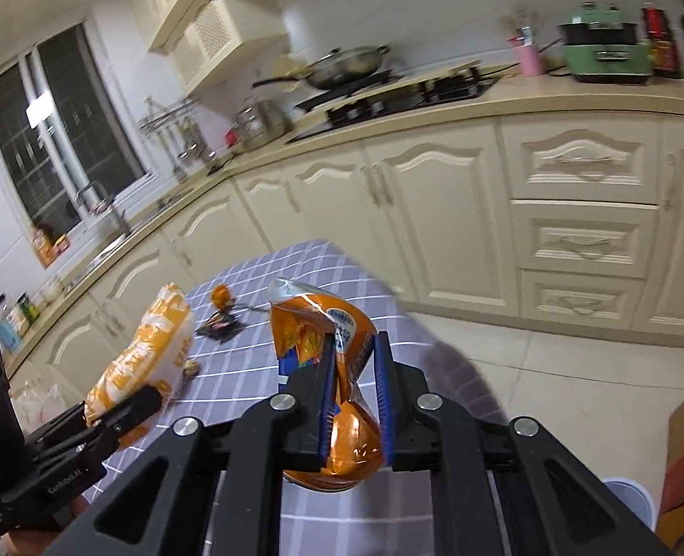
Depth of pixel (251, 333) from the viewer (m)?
approx. 0.382 m

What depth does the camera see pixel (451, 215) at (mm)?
approx. 859 mm

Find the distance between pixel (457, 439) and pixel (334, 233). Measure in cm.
approx. 120.4 cm

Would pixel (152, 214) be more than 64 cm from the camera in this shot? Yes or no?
yes

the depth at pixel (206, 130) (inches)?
approx. 71.3 in

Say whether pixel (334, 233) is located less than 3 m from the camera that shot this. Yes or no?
yes

